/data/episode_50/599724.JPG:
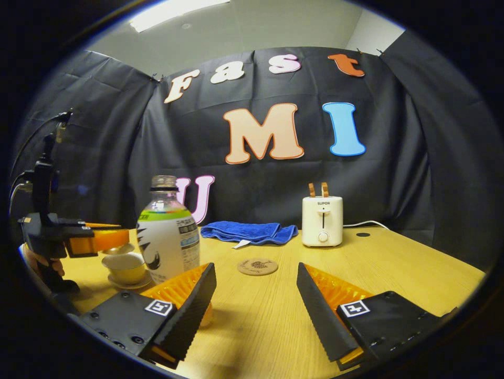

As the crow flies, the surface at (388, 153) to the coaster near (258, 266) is 80 centimeters.
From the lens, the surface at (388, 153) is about 60 centimeters away.
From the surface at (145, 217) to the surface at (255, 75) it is 110 centimeters.
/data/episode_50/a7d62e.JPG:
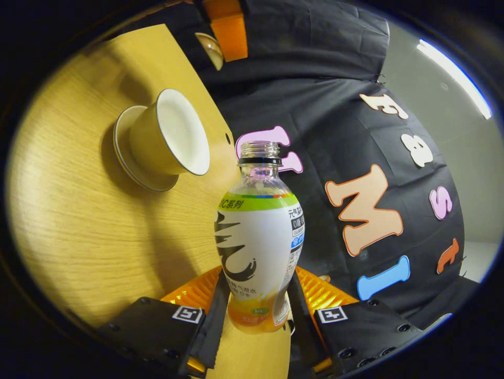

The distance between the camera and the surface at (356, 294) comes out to 52 centimeters.
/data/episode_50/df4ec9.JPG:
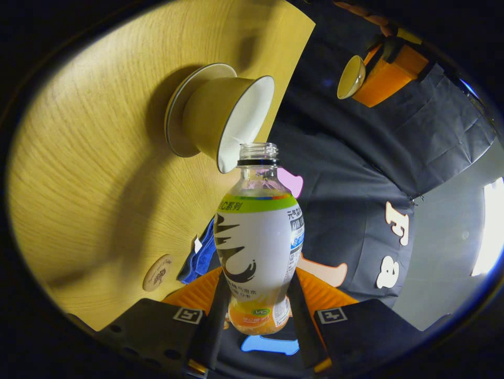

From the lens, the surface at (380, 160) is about 81 centimeters away.
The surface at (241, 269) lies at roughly 9 centimeters from the camera.
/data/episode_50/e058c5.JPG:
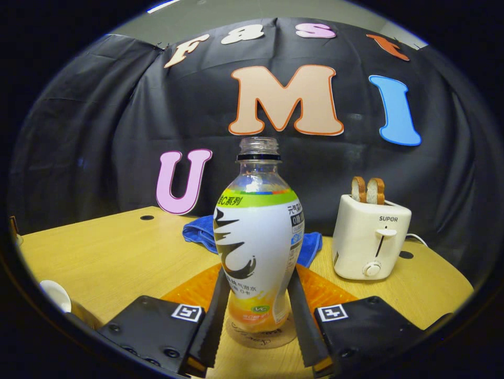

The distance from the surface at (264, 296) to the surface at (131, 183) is 82 centimeters.
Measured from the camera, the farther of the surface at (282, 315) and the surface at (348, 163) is the surface at (348, 163).
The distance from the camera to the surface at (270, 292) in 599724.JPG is 26 centimeters.
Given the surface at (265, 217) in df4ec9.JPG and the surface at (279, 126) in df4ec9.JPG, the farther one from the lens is the surface at (279, 126) in df4ec9.JPG.
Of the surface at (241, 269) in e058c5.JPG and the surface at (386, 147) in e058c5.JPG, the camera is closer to the surface at (241, 269) in e058c5.JPG.
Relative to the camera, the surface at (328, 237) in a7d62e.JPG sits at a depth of 66 centimeters.
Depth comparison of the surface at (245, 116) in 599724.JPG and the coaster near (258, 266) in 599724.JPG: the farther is the surface at (245, 116) in 599724.JPG.
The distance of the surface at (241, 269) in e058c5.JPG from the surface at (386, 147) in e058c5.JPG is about 53 centimeters.
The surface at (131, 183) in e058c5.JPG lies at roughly 66 centimeters from the camera.
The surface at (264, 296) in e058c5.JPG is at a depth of 9 centimeters.
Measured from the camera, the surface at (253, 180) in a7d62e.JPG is 10 centimeters away.
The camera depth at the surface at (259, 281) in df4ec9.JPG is 9 centimeters.
